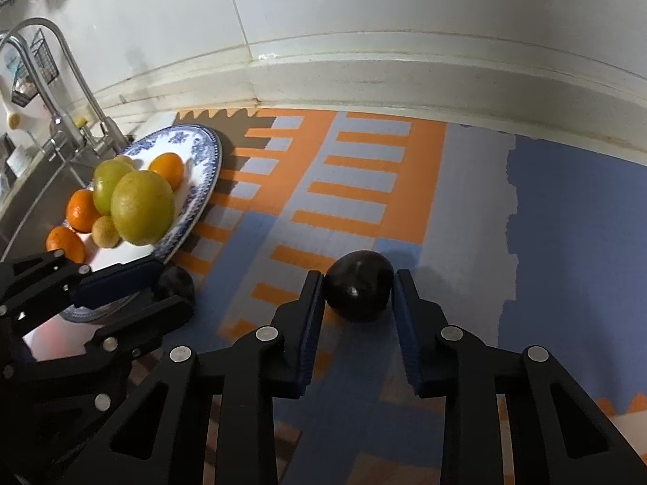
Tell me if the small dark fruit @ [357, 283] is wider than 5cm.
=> no
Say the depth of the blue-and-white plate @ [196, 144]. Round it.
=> about 23cm
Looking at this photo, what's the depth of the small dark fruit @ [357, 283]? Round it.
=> about 11cm
